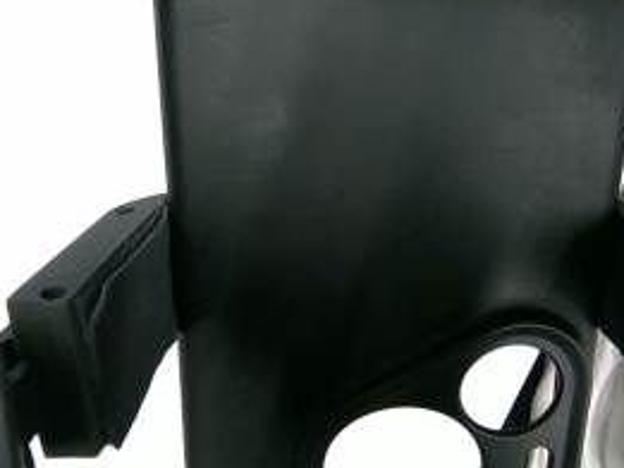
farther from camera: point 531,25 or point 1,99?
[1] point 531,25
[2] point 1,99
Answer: 2
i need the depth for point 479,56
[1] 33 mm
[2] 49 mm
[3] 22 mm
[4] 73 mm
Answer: 4
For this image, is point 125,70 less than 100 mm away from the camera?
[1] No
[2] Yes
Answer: 1
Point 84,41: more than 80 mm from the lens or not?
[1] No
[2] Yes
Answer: 2
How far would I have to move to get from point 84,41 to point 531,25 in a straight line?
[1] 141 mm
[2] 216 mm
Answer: 1
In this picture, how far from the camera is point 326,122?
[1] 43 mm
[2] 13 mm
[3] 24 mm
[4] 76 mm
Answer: 4
